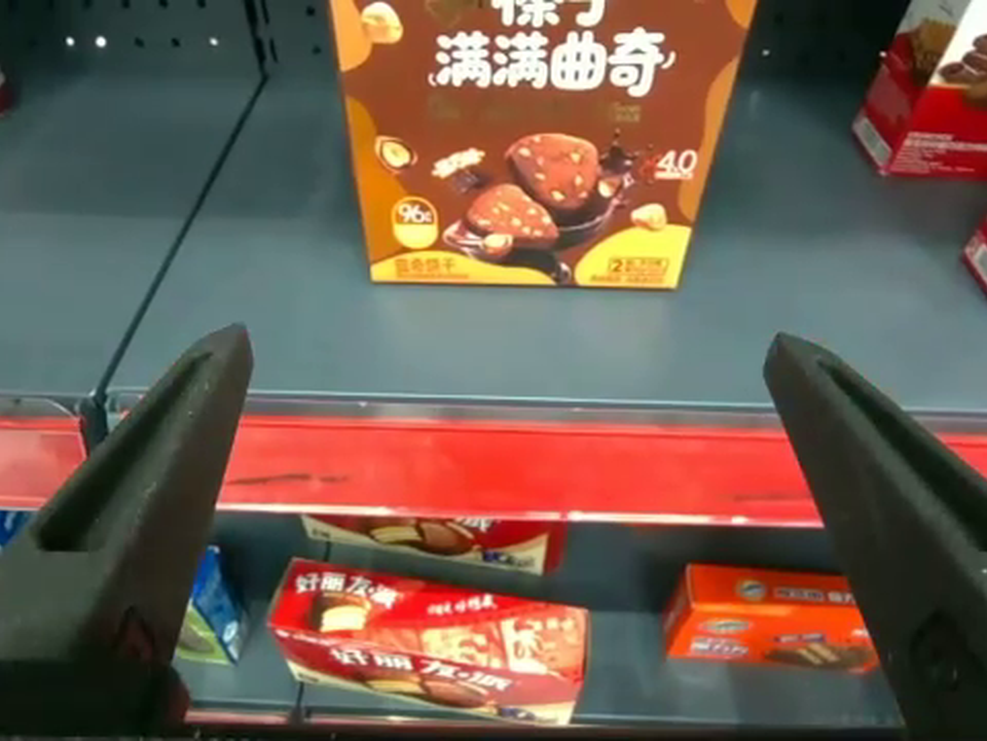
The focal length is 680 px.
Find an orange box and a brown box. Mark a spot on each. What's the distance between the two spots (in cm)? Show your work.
Orange box: pixel (749, 616), depth ≈ 54.2 cm
Brown box: pixel (535, 110), depth ≈ 23.9 cm
Gap in the image plane ≈ 35.6 cm
Depth gap = 54.2 - 23.9 = 30.3 cm
Straight-line distance = √(gap in the image plane² + depth gap²) = √(35.6² + 30.3²) = 46.7 cm
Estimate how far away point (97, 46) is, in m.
0.470
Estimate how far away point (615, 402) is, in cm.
25.7
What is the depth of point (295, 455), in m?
0.263
